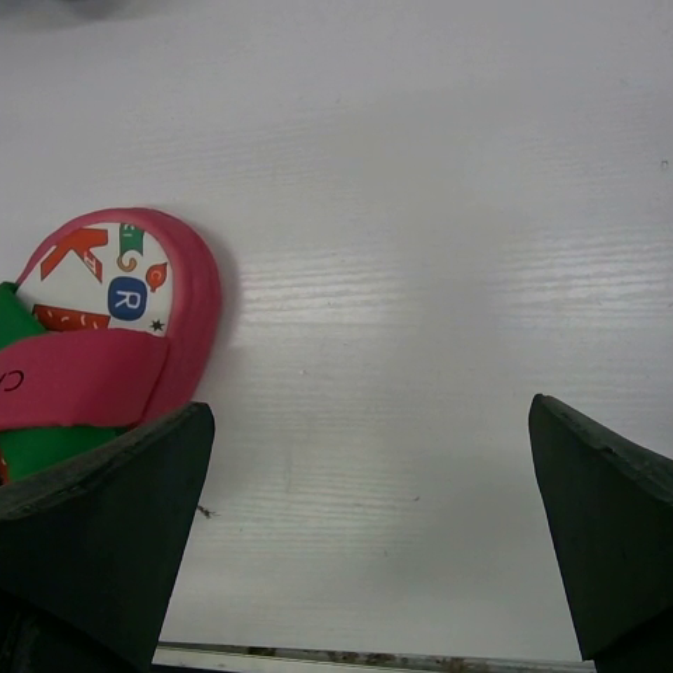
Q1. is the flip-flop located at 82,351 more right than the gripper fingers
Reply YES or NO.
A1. NO

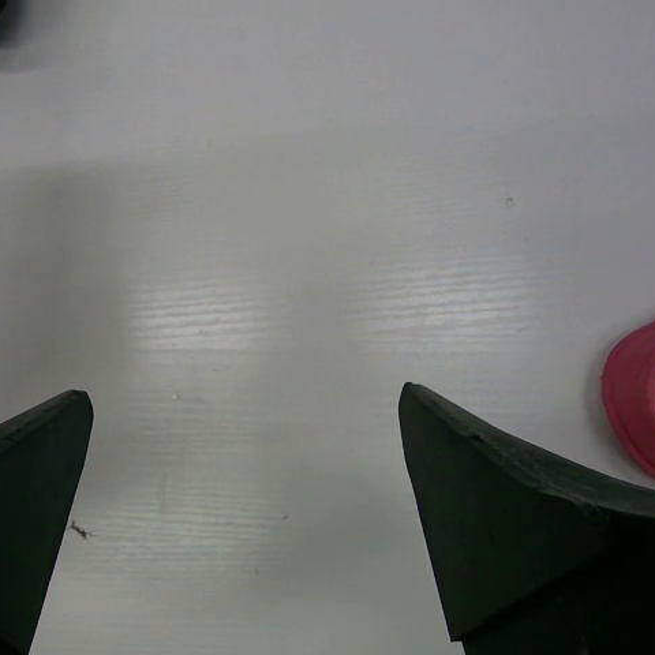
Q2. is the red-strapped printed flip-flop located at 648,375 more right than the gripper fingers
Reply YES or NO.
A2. YES

